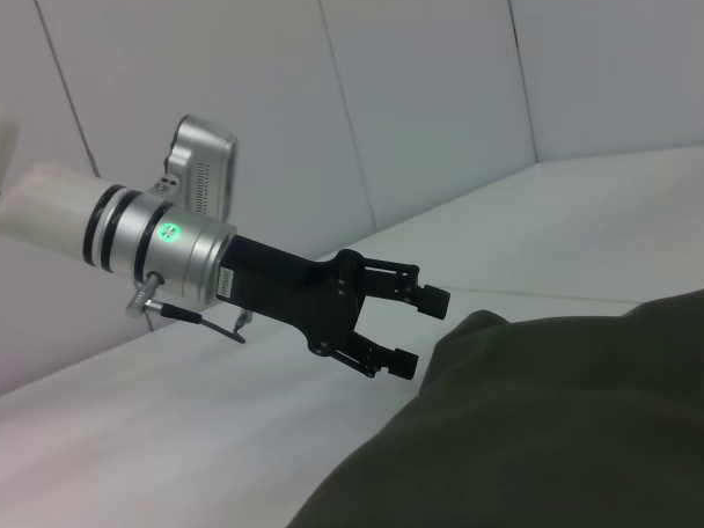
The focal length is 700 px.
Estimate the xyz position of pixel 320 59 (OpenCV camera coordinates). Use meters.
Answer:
(-0.046, -0.298, 1.027)

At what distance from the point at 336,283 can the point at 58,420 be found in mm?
347

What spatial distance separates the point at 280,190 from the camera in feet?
3.283

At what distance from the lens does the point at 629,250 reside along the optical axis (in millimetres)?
693

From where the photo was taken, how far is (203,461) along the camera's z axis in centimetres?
49.3

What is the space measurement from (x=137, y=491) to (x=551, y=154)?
1039 mm

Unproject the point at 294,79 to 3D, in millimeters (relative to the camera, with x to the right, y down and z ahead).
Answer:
(-81, -263, 1002)

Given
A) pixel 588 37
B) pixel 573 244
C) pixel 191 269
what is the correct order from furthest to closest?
pixel 588 37 > pixel 573 244 > pixel 191 269

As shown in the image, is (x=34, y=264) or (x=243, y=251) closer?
(x=243, y=251)

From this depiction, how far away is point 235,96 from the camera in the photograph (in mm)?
947

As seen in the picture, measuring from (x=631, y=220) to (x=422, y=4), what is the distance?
1.795 feet

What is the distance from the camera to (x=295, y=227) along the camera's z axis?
1021 millimetres

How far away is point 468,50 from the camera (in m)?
1.208

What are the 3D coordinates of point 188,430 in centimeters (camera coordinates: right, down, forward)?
(-12.8, 13.0, 55.4)

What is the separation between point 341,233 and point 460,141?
0.299 m

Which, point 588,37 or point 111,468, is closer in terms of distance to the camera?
point 111,468

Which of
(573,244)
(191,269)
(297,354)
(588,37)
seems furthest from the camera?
(588,37)

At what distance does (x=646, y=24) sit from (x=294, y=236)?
24.94 inches

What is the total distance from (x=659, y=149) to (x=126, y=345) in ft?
2.868

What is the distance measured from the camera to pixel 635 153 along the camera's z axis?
1.172m

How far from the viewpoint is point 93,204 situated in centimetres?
45.3

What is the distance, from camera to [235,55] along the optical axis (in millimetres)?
944

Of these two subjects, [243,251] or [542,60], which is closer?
[243,251]
